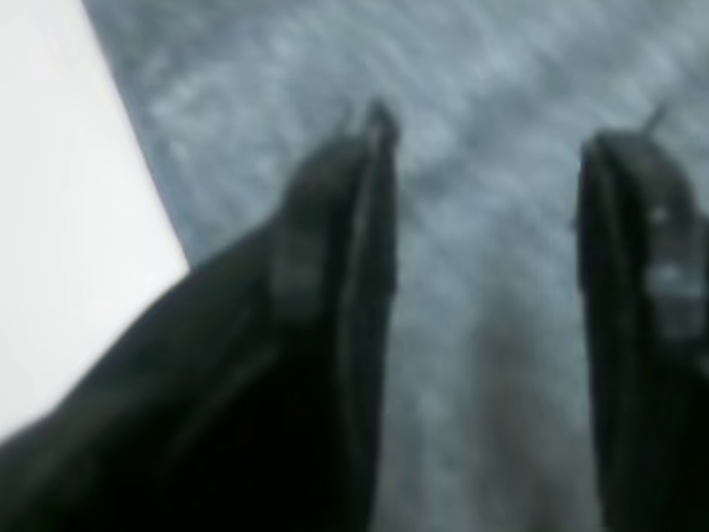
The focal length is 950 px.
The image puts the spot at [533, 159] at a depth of 20.3 centimetres.
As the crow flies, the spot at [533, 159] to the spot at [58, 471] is 15.2 centimetres.
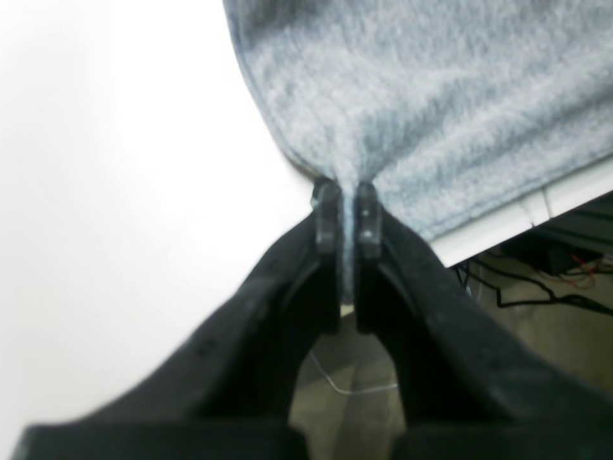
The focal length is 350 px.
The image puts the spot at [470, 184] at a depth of 13.8 centimetres.
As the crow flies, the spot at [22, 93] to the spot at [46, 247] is 5.5 centimetres.
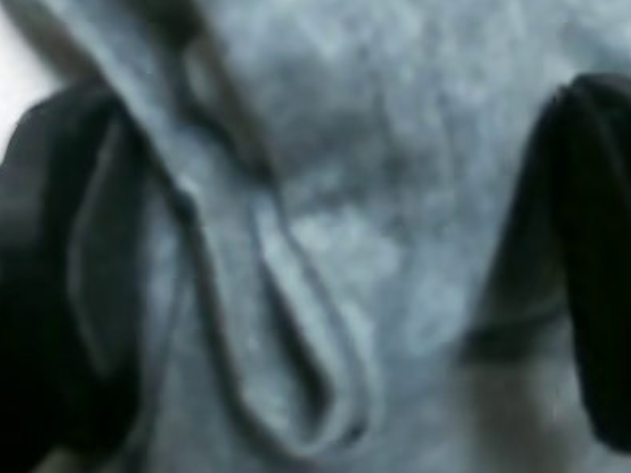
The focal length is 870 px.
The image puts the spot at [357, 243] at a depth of 10.7 centimetres.
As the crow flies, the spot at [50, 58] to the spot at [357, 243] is 4.2 centimetres.
